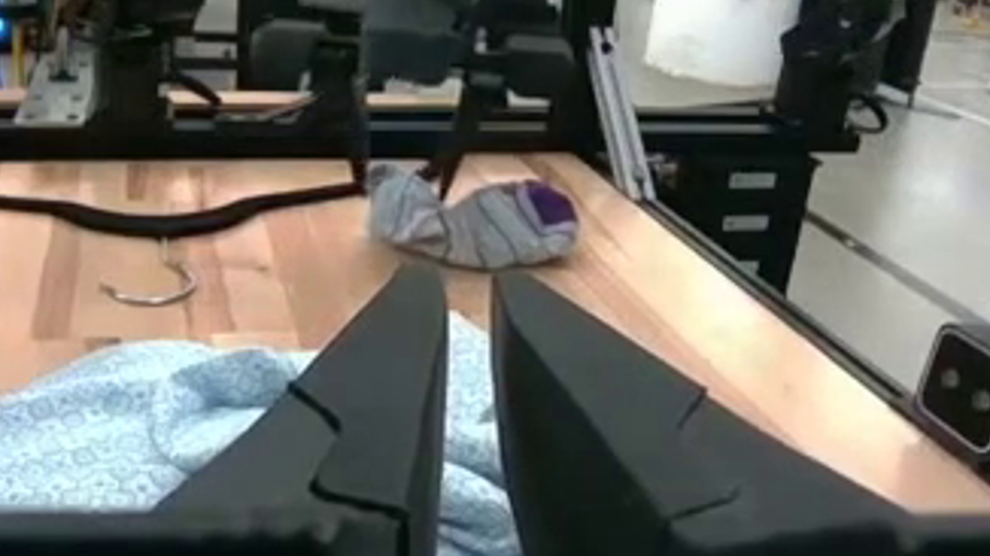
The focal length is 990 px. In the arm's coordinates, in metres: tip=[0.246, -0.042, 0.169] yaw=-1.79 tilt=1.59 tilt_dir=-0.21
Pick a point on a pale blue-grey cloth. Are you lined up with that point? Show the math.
Pale blue-grey cloth: at (83, 445)
Where the gripper would land if lowered straight down: below the picture
Gap right in the picture ~ -0.094 m
Gap up in the picture ~ 0.170 m
Picture right, in the arm's axes = (cos(yaw), sin(yaw)) = (cos(-1.79), sin(-1.79)) = (-0.217, -0.976)
Picture up, in the arm's axes = (-sin(yaw), cos(yaw)) = (0.976, -0.217)
Move = gap right * picture right + gap up * picture up = -0.094 * (-0.217, -0.976) + 0.170 * (0.976, -0.217) = (0.186, 0.055) m
Goal = tip + move = (0.246, -0.042) + (0.186, 0.055) = (0.432, 0.013) m
Distance to move = sqrt(0.186**2 + 0.055**2) = 0.194 m
Lined up (within 0.02 m)? 0.194 >= 0.02, so no
